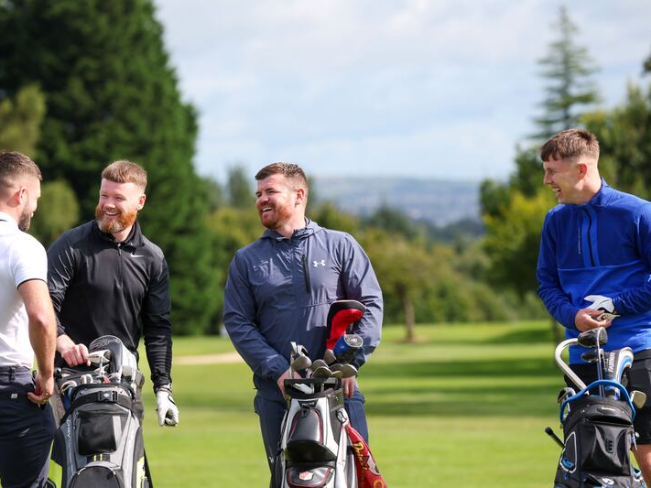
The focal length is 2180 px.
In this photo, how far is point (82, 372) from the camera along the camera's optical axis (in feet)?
38.2

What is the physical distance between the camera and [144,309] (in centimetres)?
1288

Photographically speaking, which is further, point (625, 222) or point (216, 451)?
point (216, 451)

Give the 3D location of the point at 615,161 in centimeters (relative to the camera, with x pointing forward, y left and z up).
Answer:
(6549, -870, 247)

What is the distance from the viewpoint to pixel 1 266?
11.0 meters

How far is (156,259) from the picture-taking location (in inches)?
503

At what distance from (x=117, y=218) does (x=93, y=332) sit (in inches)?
26.3

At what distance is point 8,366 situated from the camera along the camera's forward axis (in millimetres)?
11163

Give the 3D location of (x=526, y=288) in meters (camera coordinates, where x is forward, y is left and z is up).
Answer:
(78.79, -7.23, -1.62)

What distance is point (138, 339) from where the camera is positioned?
43.8 ft

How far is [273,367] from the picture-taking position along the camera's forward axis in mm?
11702

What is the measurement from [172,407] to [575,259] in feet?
7.79

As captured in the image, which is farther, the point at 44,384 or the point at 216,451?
the point at 216,451

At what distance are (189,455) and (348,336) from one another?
15152 millimetres

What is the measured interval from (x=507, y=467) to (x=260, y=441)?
6914mm

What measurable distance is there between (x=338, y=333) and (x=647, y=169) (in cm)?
5372

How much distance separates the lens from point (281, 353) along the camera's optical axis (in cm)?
1221

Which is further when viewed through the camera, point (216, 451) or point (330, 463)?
point (216, 451)

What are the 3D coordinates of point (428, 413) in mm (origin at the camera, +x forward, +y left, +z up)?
(40261, -1890, -3122)

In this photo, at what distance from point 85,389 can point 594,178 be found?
3041 mm

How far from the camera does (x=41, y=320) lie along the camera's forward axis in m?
10.8
